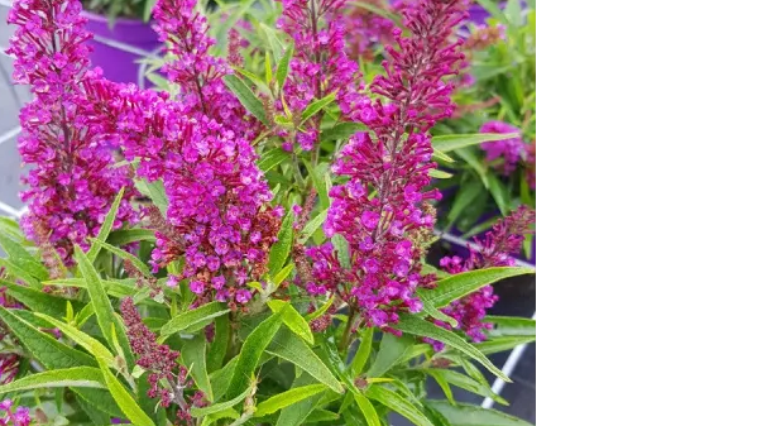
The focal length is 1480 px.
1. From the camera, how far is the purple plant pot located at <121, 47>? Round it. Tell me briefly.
That's 158 centimetres.
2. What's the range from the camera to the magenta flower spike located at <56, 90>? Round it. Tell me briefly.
Around 71 centimetres.
